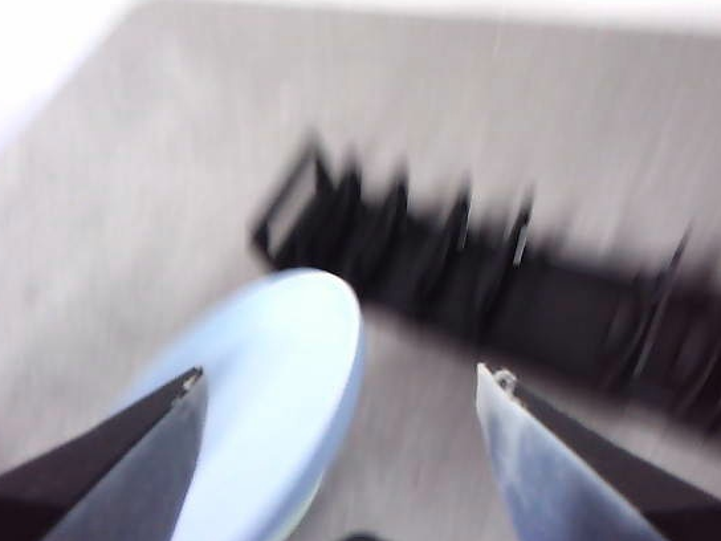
Prompt: need distance the pale plate located at 278,403 to the blurred rack located at 516,284
Response: roughly 0.248 metres

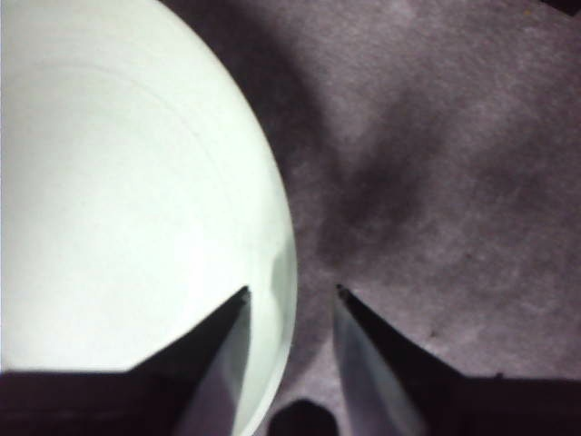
Prompt: need distance the green plate located at 119,182 to pixel 79,142
Response: roughly 0.023 metres

